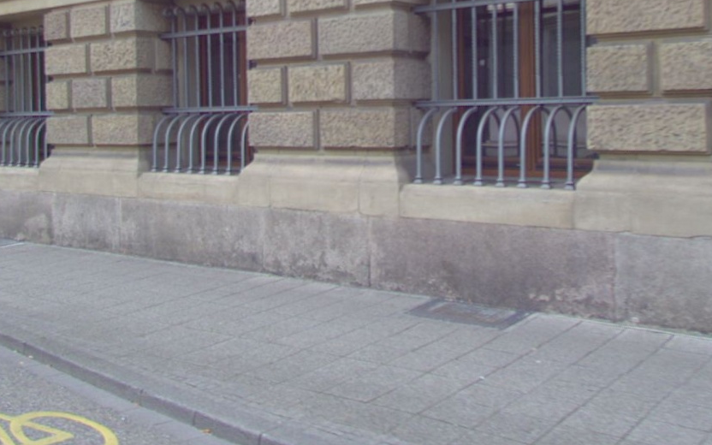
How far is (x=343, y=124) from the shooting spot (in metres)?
7.21

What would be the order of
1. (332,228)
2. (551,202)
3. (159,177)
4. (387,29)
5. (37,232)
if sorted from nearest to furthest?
1. (551,202)
2. (387,29)
3. (332,228)
4. (159,177)
5. (37,232)

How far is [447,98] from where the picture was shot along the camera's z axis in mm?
6950

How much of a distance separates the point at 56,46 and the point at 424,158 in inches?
192

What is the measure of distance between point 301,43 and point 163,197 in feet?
7.37

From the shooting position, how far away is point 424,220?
6666 mm

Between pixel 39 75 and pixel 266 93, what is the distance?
16.0 feet

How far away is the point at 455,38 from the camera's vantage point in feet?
22.2

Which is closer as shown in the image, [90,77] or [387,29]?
[387,29]

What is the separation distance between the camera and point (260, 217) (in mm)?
7673

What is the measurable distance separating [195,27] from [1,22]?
3.86 meters

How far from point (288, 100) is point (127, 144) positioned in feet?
7.46

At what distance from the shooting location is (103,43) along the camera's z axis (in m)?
8.93

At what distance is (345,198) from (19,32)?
5608 mm

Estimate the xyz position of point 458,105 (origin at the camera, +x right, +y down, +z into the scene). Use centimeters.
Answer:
(88, -98, 735)

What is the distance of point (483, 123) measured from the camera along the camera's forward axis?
7879 millimetres

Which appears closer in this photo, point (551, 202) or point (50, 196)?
point (551, 202)

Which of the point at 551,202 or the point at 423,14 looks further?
the point at 423,14

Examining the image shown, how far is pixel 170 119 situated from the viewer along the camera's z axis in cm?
910

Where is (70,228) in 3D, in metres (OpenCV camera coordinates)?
(-3.17, 0.07, 9.46)

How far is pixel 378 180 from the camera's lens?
22.7 feet

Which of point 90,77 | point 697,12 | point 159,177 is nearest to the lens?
point 697,12

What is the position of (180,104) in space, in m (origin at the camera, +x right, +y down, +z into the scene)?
(-1.91, -1.24, 9.15)
